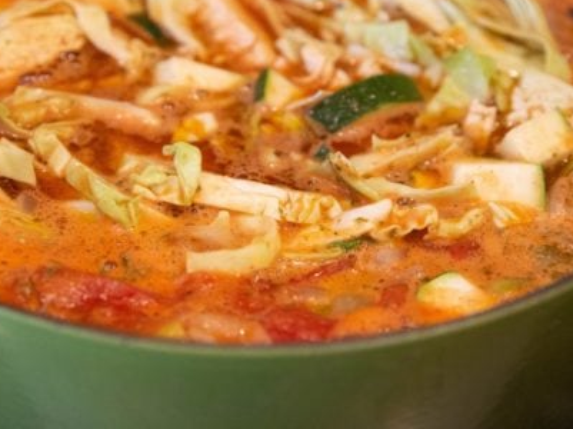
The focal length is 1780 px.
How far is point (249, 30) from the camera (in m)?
0.569
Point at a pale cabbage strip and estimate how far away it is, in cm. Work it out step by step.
Location: (227, 192)
Endpoints: (119, 172), (339, 212)
Span in pixels = sqrt((339 - 119)^2 + (212 - 172)^2) = 224 px
Physical span: about 6.3 cm
Distance = focal length * physical span / span in pixels = 1780 * 6.3 / 224 = 50.1 cm
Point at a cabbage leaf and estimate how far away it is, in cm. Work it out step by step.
Location: (85, 178)
Endpoints: (33, 133), (136, 222)
Span in pixels = sqrt((136 - 33)^2 + (222 - 133)^2) = 136 px
Physical span: about 3.8 cm
Distance = focal length * physical span / span in pixels = 1780 * 3.8 / 136 = 49.7 cm
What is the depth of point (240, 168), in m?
0.516
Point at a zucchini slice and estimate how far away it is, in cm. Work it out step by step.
Location: (363, 99)
Endpoints: (312, 117), (413, 82)
Span in pixels = sqrt((413 - 312)^2 + (117 - 82)^2) = 107 px
Physical span: about 3.3 cm
Distance = focal length * physical span / span in pixels = 1780 * 3.3 / 107 = 54.9 cm
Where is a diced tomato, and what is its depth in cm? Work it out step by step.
Location: (89, 292)
Endpoints: (32, 282), (157, 302)
Span in pixels = sqrt((157 - 32)^2 + (302 - 282)^2) = 127 px
Physical span: about 3.3 cm
Distance = focal length * physical span / span in pixels = 1780 * 3.3 / 127 = 46.3 cm
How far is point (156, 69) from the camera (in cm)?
55.7
